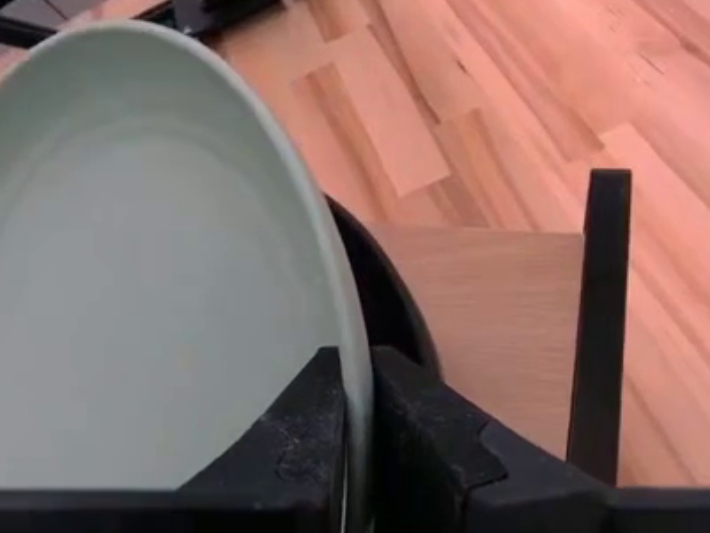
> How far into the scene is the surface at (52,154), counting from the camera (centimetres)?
It's 16.0 cm away.
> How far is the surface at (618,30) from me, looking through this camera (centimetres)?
I'd estimate 45.5 cm.
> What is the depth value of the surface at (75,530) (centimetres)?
The depth is 3.4 cm.
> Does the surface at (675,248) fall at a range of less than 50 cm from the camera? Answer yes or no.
Yes.
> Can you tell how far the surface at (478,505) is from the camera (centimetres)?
Somewhere near 6.0 cm.
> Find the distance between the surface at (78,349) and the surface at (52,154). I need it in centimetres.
Estimated: 5.7 cm.
